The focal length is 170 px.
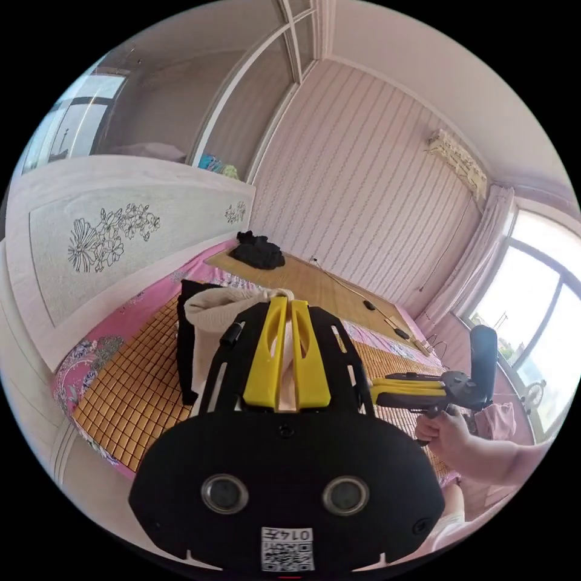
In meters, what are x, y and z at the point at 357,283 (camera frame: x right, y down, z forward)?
(0.827, -0.163, 2.126)

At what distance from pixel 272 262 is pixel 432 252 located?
6.833ft

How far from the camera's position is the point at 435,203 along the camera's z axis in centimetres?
147.3

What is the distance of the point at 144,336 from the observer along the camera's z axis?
46.6cm

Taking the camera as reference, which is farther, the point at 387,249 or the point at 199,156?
the point at 387,249

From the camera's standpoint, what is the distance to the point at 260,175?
1577 mm

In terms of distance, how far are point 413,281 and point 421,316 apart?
569 mm

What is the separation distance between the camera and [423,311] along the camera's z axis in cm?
219.8

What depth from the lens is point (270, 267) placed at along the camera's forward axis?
1410 millimetres

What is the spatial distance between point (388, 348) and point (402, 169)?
1.901 metres

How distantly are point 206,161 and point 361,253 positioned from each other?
6.221 feet

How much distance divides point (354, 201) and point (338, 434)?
80.77 inches

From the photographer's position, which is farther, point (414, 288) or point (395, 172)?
point (414, 288)

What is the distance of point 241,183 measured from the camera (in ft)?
4.038

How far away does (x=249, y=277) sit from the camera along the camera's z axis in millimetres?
1158

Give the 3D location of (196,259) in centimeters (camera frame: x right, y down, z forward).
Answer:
(-64.1, -23.7, 99.8)

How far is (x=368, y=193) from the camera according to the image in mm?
1584

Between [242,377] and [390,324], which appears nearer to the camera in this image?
[242,377]

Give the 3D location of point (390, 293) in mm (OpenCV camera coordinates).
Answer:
(1337, -39, 2134)

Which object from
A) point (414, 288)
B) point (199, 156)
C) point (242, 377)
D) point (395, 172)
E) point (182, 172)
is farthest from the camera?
point (414, 288)

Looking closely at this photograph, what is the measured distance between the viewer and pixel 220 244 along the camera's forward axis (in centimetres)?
130.7

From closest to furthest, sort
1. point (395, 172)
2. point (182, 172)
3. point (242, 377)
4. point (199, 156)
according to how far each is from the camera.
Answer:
point (242, 377), point (182, 172), point (199, 156), point (395, 172)

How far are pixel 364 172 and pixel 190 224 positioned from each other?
1760mm
